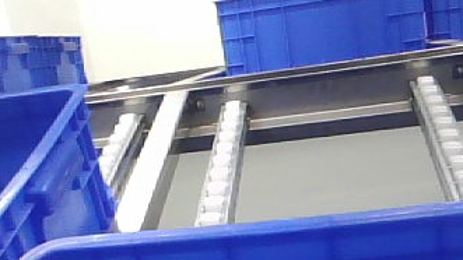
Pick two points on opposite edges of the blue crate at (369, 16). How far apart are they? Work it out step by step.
True span ≈ 42.2 cm
Edges: (223, 40), (422, 8)
Span in the image = √((422 − 223)² + (40 − 8)²) = 202 px
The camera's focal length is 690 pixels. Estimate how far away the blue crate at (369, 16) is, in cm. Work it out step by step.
Distance from the camera = focal length × true span ÷ span in the image = 690 × 42.2 ÷ 202 = 144.1 cm
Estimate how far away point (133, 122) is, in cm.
111.2
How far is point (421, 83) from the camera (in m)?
1.08
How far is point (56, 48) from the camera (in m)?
1.92
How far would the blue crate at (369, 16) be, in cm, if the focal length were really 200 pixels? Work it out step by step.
Distance from the camera = focal length × true span ÷ span in the image = 200 × 42.2 ÷ 202 = 41.8 cm
